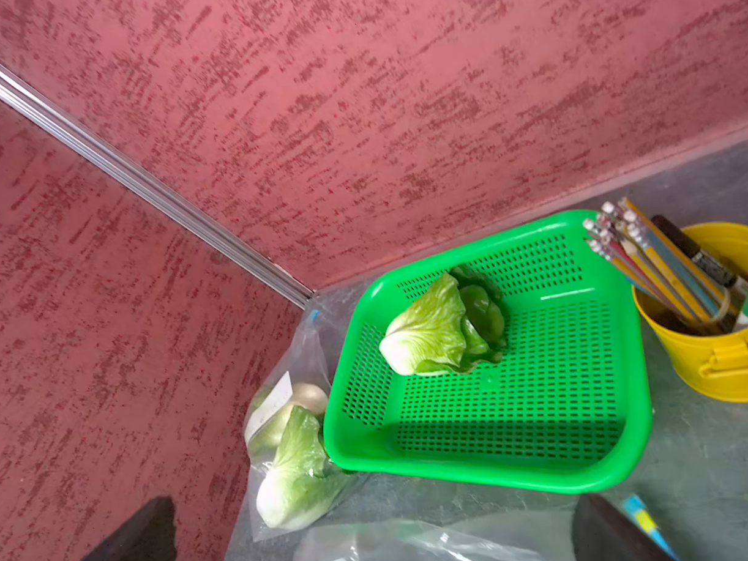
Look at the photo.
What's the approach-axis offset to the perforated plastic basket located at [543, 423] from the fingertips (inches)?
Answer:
Around 11.0 in.
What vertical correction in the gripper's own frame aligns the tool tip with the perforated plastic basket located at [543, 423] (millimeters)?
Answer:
233 mm down.
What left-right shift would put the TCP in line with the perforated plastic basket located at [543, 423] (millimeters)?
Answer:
189 mm to the right.
